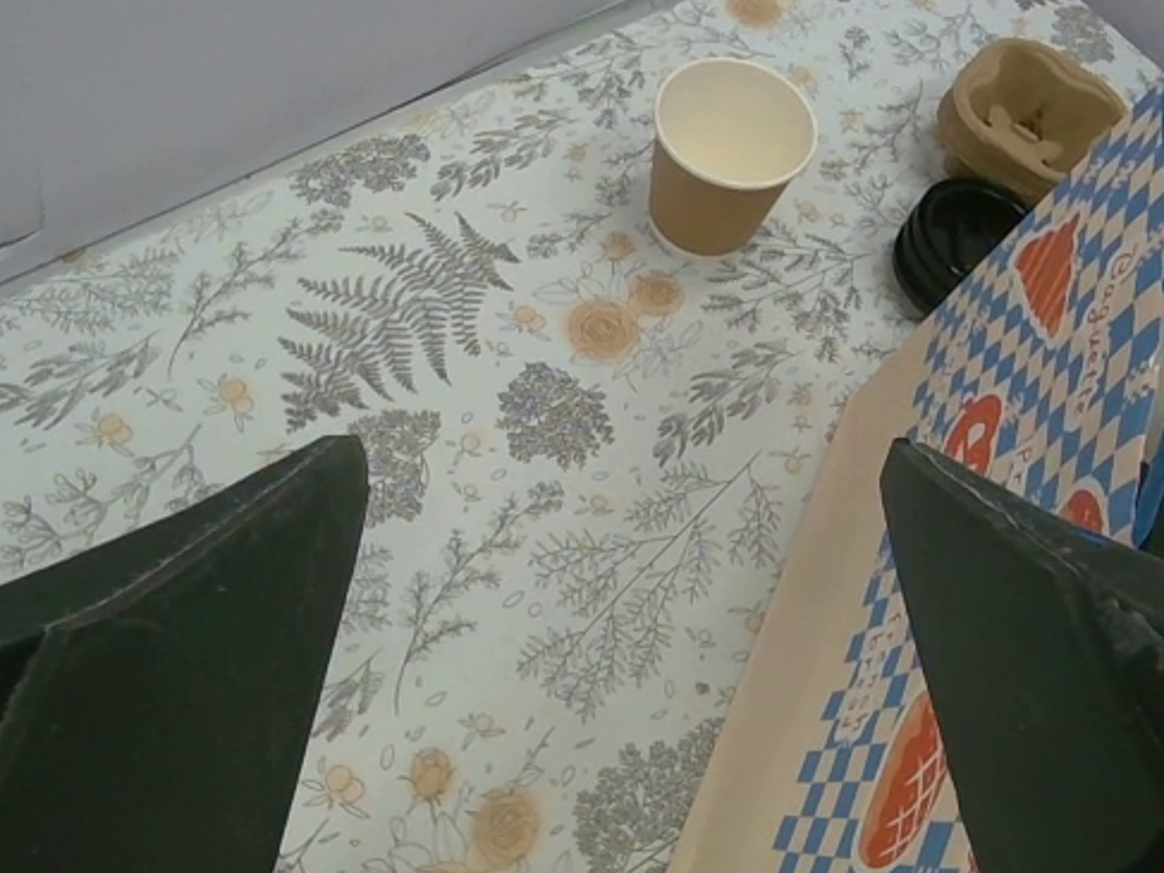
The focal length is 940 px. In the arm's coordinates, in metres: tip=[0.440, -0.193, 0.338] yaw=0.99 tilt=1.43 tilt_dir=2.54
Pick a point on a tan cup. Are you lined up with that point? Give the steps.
Tan cup: pixel (734, 123)
Where the gripper would land, going straight down: (510, 752)
Gap right in the image ≈ 0.098 m
Gap up in the image ≈ 0.323 m
Image right, in the arm's axes = (cos(yaw), sin(yaw)) = (cos(0.99), sin(0.99)) = (0.549, 0.836)
Image up, in the arm's axes = (-sin(yaw), cos(yaw)) = (-0.836, 0.549)
Move = gap right × image right + gap up × image up = 0.098 × (0.549, 0.836) + 0.323 × (-0.836, 0.549) = (-0.216, 0.259) m
Goal = tip + move = (0.440, -0.193) + (-0.216, 0.259) = (0.224, 0.066) m
Distance to move = √((-0.216)² + 0.259²) = 0.337 m
Lined up (within 0.02 m)? 0.337 ≥ 0.02, so no
